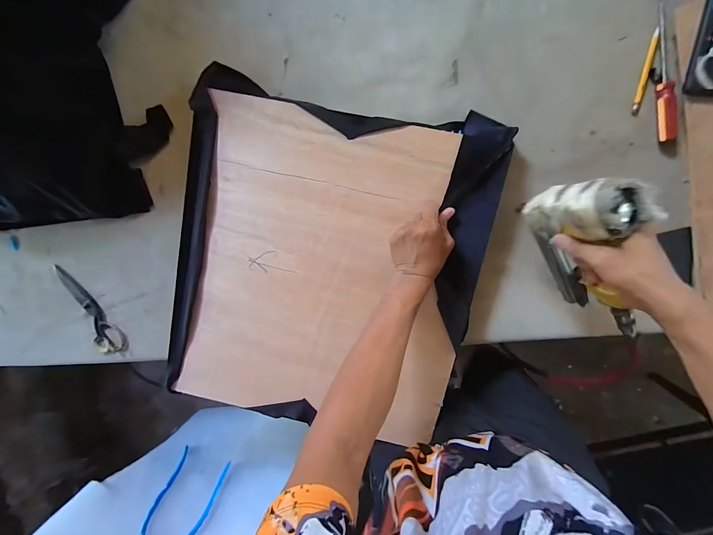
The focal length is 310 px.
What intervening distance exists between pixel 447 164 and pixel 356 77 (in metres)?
0.222

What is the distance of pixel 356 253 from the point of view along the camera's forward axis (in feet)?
1.721

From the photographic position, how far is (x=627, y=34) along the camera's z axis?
47.1 cm

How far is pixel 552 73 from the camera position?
496 mm

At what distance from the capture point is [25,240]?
0.677m

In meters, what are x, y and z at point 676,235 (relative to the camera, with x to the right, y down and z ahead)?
(0.533, -0.053, 0.510)

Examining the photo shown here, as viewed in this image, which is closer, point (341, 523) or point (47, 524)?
point (341, 523)

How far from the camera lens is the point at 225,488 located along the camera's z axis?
113.8 cm

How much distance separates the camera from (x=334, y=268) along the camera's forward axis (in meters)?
0.535

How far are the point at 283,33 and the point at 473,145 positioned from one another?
0.385 metres

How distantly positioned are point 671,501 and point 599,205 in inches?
41.28

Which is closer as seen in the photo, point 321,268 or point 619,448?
point 321,268

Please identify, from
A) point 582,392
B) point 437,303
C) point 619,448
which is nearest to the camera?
point 437,303

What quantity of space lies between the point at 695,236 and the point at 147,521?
1.578 meters

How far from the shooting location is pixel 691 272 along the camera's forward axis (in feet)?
1.647

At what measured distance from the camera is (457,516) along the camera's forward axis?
27.9cm

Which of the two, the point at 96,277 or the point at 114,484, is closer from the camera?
the point at 96,277

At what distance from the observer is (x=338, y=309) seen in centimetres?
53.9

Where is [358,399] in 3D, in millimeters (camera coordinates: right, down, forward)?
(2, 153, 354)

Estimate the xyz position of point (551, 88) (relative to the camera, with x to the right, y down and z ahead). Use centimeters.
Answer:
(31.9, -29.2, 50.0)

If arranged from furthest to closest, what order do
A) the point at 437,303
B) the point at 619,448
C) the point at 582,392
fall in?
the point at 582,392 > the point at 619,448 > the point at 437,303

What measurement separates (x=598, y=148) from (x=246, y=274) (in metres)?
0.621
